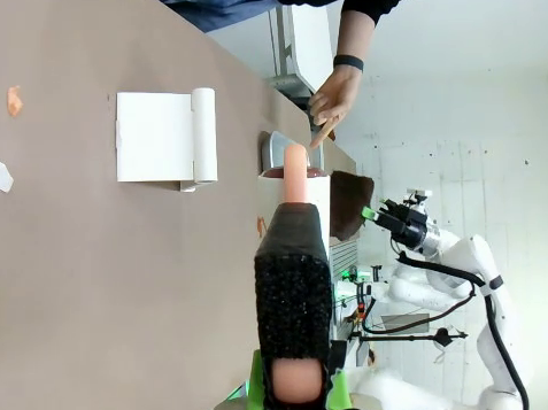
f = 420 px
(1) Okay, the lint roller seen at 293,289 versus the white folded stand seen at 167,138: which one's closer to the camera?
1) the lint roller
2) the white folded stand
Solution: 1
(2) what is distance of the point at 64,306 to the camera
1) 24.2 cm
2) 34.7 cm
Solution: 2
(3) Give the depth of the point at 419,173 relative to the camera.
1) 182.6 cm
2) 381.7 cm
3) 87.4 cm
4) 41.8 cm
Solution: 2
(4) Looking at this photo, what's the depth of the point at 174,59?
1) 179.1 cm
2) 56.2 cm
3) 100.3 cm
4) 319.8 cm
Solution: 2
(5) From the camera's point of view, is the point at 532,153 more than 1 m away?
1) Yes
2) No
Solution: 1
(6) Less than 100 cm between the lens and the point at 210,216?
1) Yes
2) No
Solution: 1
